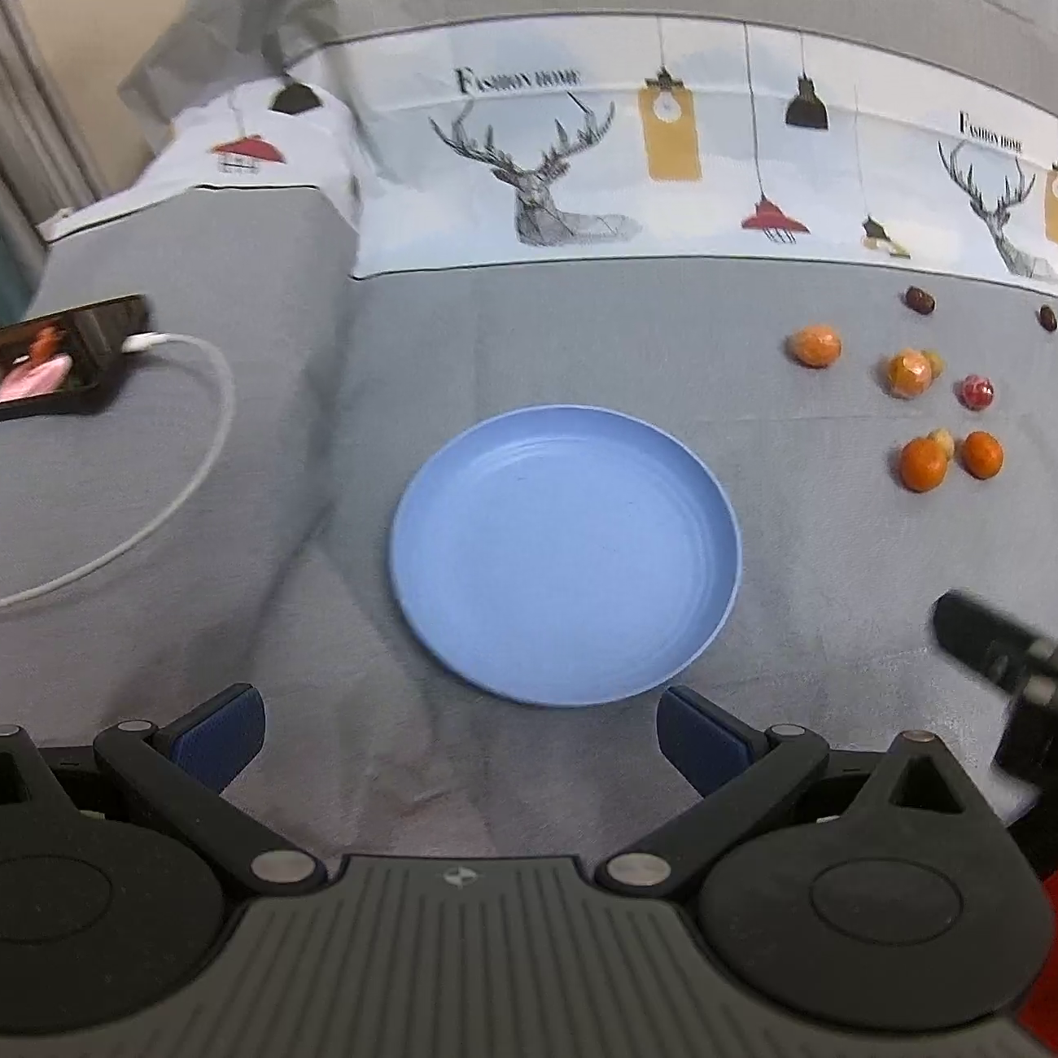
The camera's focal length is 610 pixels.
<question>Length of the straight line joining the phone located at (44, 363) and the empty light blue plate located at (565, 554)?
A: 0.227 m
B: 0.319 m</question>
<answer>B</answer>
<question>At what distance from the camera does the empty light blue plate located at (565, 554) appear?
A: 0.351 m
B: 0.250 m</question>
<answer>A</answer>
<question>From where this photo was taken, how far away is the phone located at (44, 363)?
A: 1.059 m
B: 0.524 m
C: 0.260 m</question>
<answer>C</answer>
<question>Grasp planning: width of the empty light blue plate located at (565, 554)?
A: 0.465 m
B: 0.709 m
C: 0.200 m
D: 0.305 m</question>
<answer>C</answer>
